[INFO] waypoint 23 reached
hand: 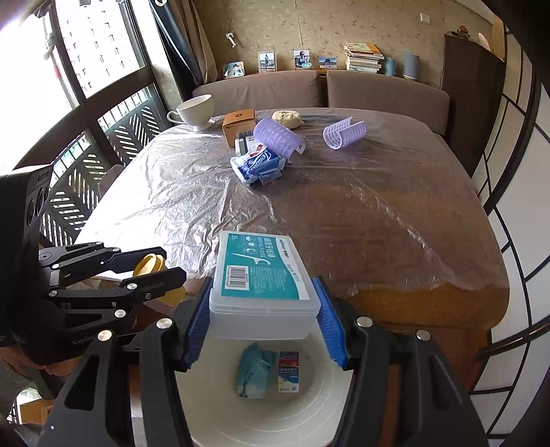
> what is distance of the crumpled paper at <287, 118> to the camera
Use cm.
approx. 34.3 centimetres
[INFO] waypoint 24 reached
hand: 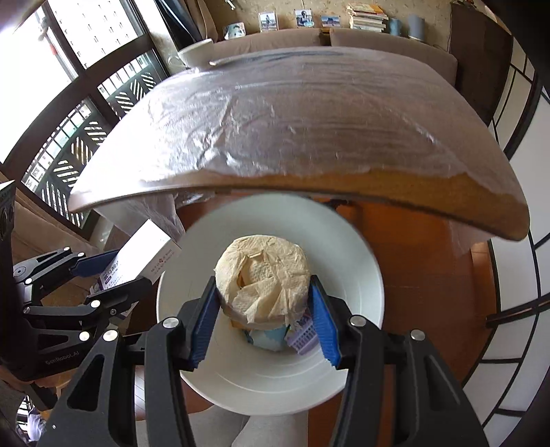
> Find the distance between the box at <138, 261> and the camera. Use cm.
approx. 14.3 centimetres
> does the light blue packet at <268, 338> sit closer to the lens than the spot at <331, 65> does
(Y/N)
N
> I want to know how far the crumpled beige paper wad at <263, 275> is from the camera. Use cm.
approx. 10.6 centimetres
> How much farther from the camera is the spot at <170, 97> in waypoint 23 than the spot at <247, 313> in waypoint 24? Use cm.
117.6 centimetres
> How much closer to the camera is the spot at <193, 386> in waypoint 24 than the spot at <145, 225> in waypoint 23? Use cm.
9.7 centimetres
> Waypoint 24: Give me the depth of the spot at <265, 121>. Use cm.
approx. 20.5 centimetres
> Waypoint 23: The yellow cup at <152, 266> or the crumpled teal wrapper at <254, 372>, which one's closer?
the yellow cup
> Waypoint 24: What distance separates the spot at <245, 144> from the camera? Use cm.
approx. 19.3 centimetres
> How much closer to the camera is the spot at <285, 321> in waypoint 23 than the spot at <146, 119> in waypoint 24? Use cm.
20.3 centimetres
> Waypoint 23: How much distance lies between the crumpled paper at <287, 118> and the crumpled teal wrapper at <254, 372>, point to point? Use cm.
approx. 51.1 centimetres
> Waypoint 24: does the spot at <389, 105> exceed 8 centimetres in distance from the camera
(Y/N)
Y
